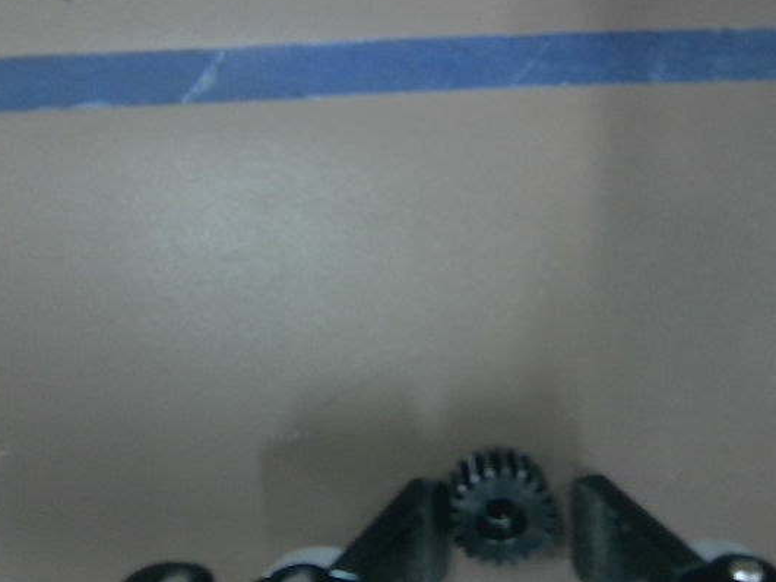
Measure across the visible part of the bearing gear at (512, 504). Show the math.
Physical span ≈ 2.1 cm
Edge pixels: (451, 508), (553, 503)
Apparent span = √((553 - 451)² + (508 - 503)²) = 102 px
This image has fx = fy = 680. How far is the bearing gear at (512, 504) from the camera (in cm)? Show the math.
Depth = focal length · physical span / apparent span = 680 · 2.1 / 102 = 14.0 cm
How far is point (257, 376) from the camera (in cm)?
14.1
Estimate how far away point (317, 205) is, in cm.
13.5
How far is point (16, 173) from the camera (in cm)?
13.1
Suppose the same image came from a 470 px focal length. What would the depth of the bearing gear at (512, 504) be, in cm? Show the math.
Depth = focal length · physical span / apparent span = 470 · 2.1 / 102 = 9.7 cm
